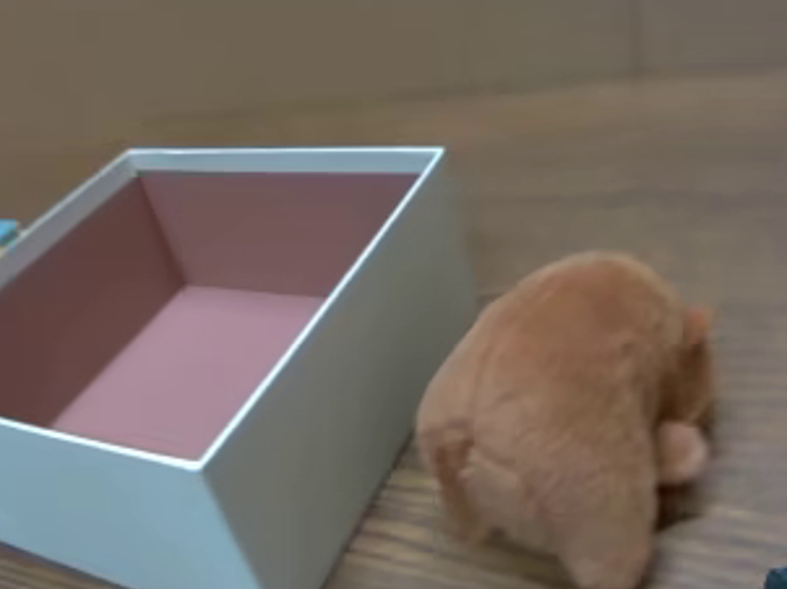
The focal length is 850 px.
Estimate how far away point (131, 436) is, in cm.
40.9
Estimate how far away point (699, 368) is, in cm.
29.6
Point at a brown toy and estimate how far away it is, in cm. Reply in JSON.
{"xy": [566, 402], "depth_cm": 25.6}
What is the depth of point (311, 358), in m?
0.290
